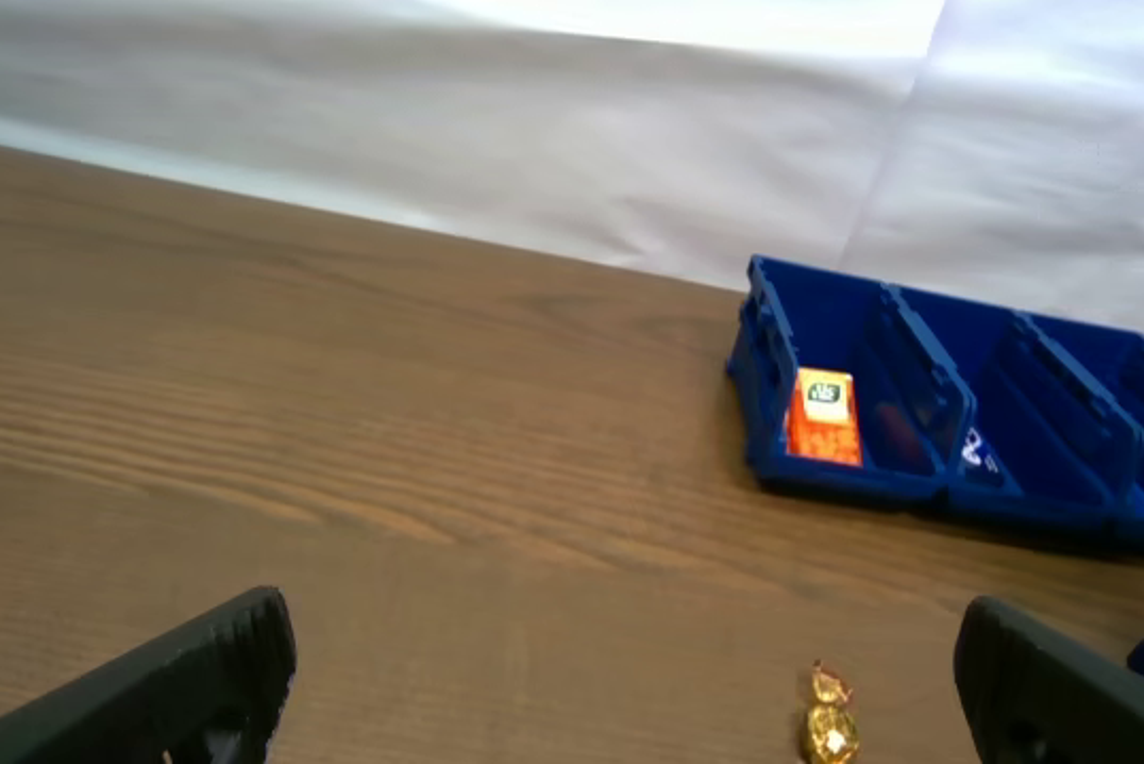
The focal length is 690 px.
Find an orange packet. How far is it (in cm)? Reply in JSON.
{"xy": [821, 430], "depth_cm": 38.5}
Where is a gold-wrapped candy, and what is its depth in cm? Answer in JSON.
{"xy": [830, 728], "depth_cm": 26.1}
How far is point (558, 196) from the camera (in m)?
0.57
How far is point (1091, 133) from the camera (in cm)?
53.1
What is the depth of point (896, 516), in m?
0.40
